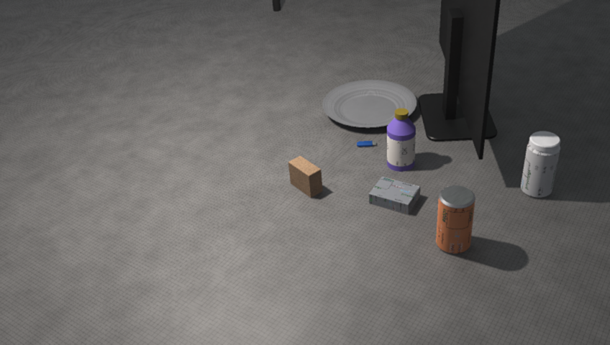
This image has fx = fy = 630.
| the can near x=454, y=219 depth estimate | 115 cm |
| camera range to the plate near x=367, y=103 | 168 cm |
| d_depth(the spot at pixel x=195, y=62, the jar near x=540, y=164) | 70 cm |
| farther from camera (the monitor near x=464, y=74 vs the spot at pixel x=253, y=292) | The monitor near x=464, y=74 |
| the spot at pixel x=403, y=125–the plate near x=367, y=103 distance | 32 cm |
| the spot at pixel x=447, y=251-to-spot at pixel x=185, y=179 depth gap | 27 cm |
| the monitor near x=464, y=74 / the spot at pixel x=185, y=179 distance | 69 cm |
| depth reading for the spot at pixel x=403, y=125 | 137 cm |
